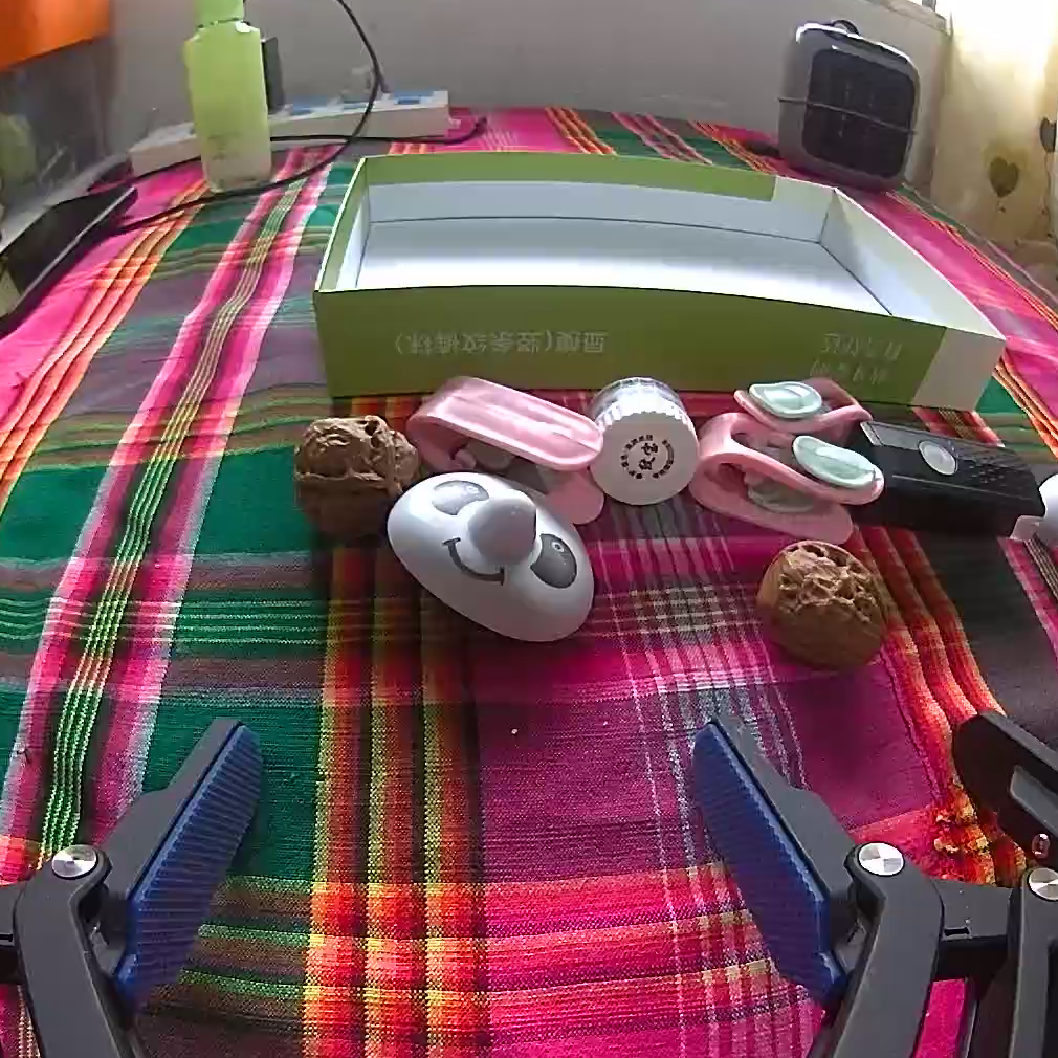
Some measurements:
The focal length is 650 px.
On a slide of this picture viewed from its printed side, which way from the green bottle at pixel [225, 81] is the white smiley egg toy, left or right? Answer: right
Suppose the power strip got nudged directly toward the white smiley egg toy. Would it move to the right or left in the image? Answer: right
